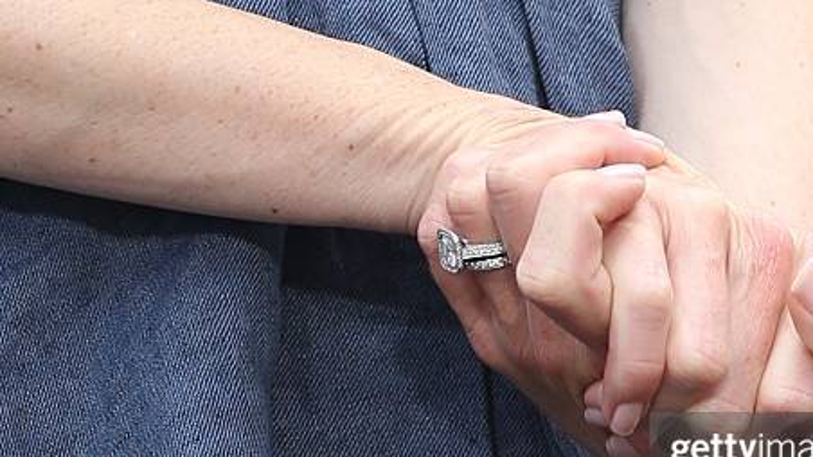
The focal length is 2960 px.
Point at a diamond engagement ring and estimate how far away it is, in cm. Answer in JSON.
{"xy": [470, 254], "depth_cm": 80.5}
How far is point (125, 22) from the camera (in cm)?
81.0
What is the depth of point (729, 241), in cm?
79.5
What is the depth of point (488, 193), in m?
0.791
